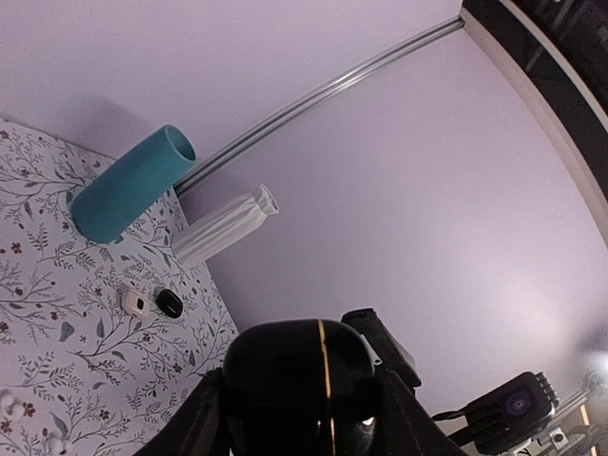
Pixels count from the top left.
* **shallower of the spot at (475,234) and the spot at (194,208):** the spot at (475,234)
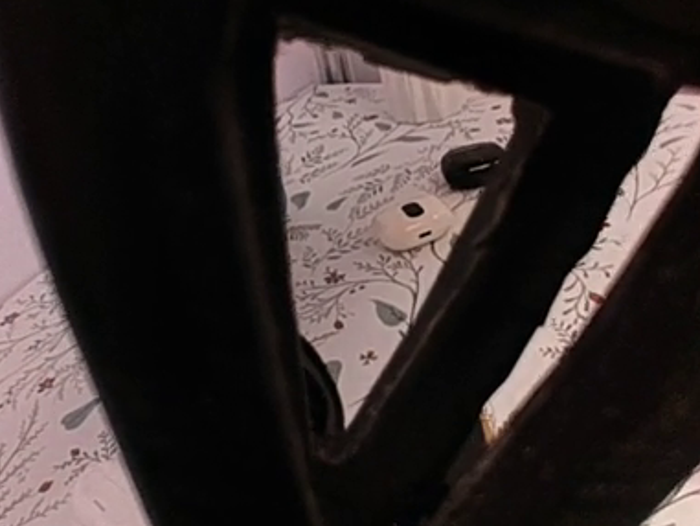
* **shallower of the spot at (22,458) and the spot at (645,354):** the spot at (645,354)
